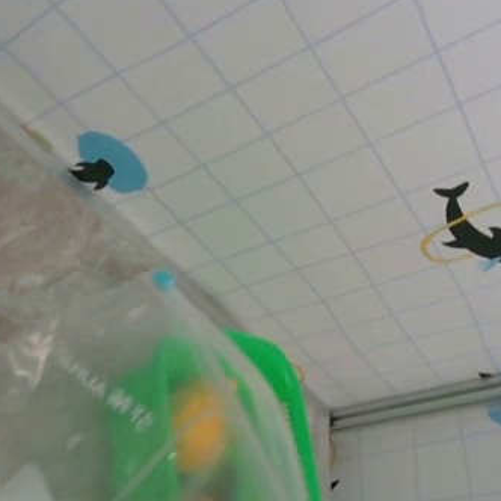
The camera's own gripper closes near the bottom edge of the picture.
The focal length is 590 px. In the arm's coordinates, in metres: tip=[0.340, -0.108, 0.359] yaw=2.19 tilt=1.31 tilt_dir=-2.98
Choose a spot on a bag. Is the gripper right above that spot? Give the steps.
Bag: at (55, 465)
Where the gripper would land: left of the picture
Error right in the picture ~ 0.228 m
Error up in the picture ~ 0.109 m
Picture right, in the arm's axes = (cos(yaw), sin(yaw)) = (cos(2.19), sin(2.19)) = (-0.580, 0.814)
Picture up, in the arm's axes = (-sin(yaw), cos(yaw)) = (-0.814, -0.580)
Move = error right * picture right + error up * picture up = 0.228 * (-0.580, 0.814) + 0.109 * (-0.814, -0.580) = (-0.221, 0.122) m
Goal = tip + move = (0.340, -0.108) + (-0.221, 0.122) = (0.119, 0.014) m
Length of the move = sqrt((-0.221)**2 + 0.122**2) = 0.252 m
Lined up (within 0.02 m)? 0.252 >= 0.02, so no
